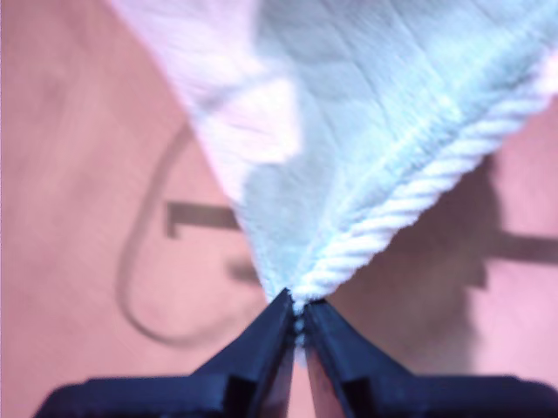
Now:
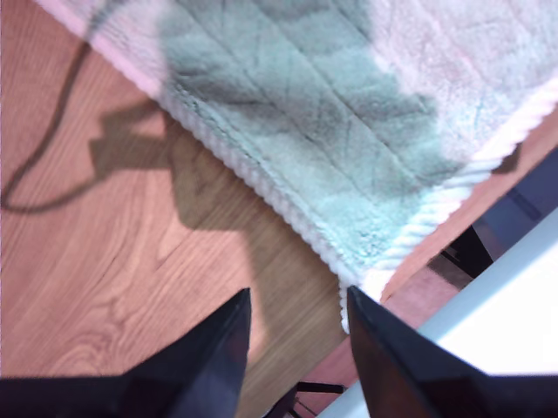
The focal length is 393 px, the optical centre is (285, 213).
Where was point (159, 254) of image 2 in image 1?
hidden
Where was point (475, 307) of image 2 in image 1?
out of view
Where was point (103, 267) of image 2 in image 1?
hidden
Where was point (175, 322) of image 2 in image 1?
out of view
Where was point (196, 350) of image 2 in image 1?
on the gripper
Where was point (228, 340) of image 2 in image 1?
on the gripper
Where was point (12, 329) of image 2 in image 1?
out of view
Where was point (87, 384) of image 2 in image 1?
on the gripper
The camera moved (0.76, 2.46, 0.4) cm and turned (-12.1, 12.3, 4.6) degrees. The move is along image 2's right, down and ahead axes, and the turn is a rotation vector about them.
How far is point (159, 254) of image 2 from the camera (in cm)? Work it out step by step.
In image 1: hidden, so can't triangulate
Estimated depth ≈ 20.2 cm
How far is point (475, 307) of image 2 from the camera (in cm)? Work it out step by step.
In image 1: out of view, so can't triangulate
Estimated depth ≈ 19.3 cm
